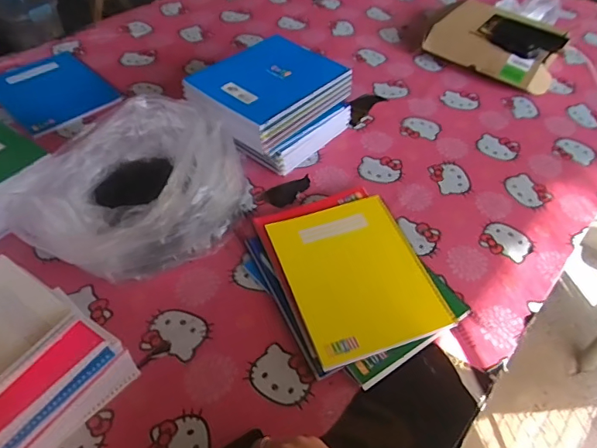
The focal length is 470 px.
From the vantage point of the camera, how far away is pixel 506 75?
1077 mm

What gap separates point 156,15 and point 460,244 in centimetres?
104.1

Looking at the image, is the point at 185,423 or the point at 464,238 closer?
the point at 185,423

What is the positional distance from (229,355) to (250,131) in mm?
370

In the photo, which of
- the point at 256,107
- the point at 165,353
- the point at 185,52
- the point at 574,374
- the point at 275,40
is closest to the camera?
the point at 165,353

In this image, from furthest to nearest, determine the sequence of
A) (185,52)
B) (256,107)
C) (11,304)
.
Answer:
(185,52)
(256,107)
(11,304)

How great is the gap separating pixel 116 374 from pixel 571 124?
3.356ft

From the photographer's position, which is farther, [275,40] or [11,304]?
[275,40]

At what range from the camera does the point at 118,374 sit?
1.958 ft

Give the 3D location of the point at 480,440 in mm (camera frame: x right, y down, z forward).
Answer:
(566, 674, 1473)

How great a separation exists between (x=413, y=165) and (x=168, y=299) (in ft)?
1.732

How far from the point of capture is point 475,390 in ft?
2.041

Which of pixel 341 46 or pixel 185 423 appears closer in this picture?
pixel 185 423

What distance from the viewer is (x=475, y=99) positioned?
3.539 feet

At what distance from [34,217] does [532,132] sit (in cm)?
94.4

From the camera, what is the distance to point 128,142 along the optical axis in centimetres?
74.4

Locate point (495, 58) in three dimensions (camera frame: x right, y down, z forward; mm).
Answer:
(457, -384, 1077)

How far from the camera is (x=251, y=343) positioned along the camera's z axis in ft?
2.126

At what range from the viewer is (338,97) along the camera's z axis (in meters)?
0.905

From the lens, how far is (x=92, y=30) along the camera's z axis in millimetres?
1205

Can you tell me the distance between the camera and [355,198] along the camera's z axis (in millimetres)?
799

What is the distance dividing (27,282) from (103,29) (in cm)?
88.1

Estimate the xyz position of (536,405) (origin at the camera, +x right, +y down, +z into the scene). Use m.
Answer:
(0.800, 0.610, 1.589)
